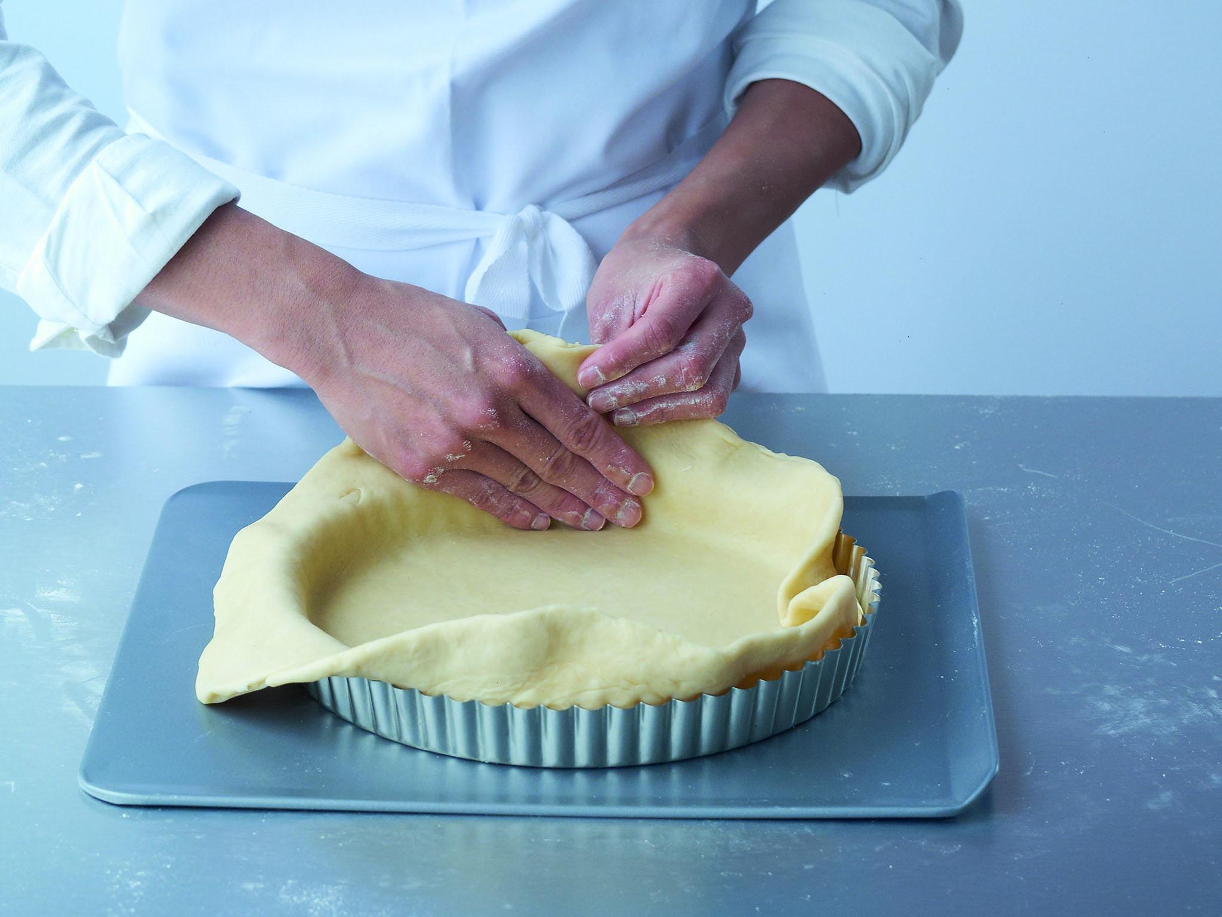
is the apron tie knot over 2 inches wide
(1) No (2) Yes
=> (2) Yes
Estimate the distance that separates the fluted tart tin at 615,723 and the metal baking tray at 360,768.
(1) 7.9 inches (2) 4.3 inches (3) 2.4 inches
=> (2) 4.3 inches
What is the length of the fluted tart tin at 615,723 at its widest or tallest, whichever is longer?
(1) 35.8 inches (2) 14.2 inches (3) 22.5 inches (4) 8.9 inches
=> (4) 8.9 inches
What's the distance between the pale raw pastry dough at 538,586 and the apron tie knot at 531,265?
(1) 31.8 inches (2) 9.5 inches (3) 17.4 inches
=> (2) 9.5 inches
